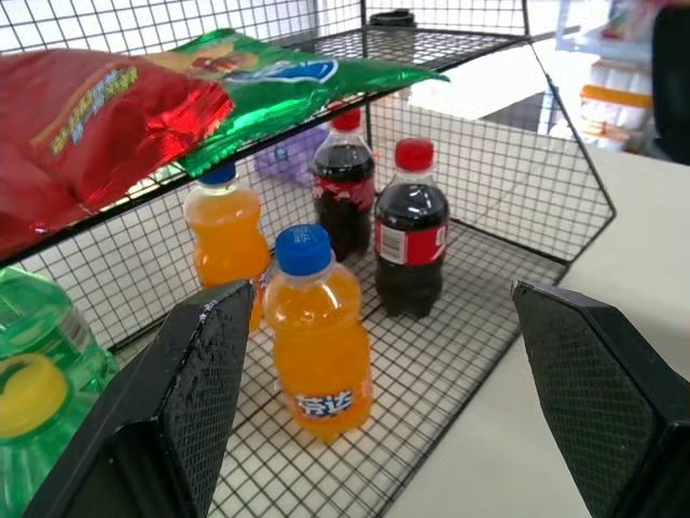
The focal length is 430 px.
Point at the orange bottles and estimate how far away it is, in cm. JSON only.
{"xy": [318, 345], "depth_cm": 23.4}
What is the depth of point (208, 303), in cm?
7.8
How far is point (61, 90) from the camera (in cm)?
16.3
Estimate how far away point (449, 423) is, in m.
0.297
